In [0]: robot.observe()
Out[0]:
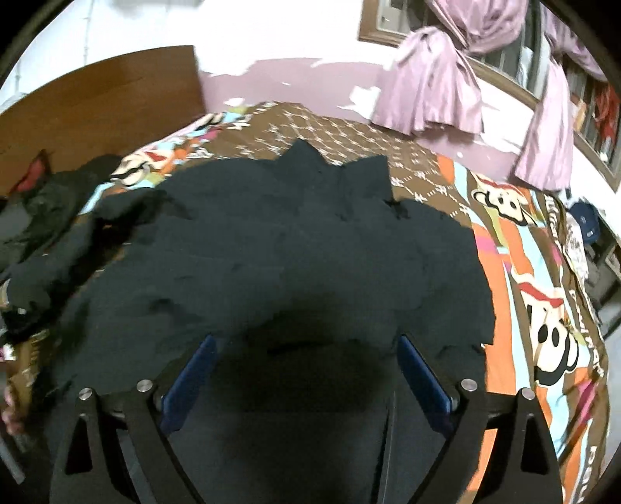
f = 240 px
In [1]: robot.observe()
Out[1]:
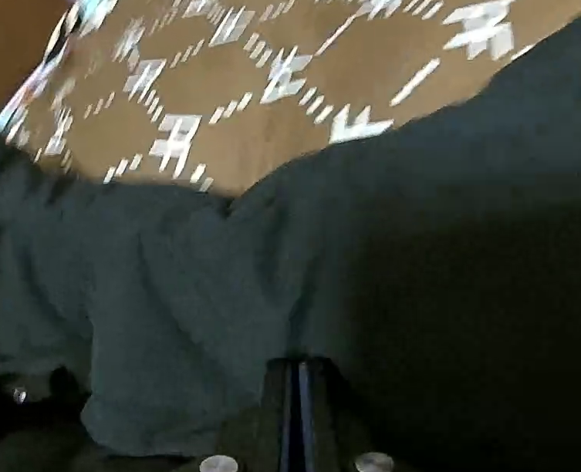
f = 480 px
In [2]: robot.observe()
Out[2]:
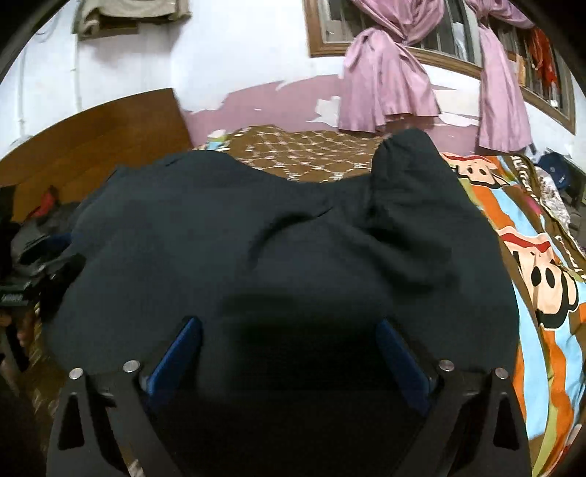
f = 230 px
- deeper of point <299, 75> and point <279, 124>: point <279, 124>
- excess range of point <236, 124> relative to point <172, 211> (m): 1.009
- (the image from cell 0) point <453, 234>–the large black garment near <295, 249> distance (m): 0.248
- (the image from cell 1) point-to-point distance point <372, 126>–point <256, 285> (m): 0.090
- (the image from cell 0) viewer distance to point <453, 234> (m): 0.315
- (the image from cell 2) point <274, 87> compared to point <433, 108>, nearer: point <433, 108>
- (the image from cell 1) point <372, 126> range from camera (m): 0.182
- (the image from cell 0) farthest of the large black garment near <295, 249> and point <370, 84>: point <370, 84>
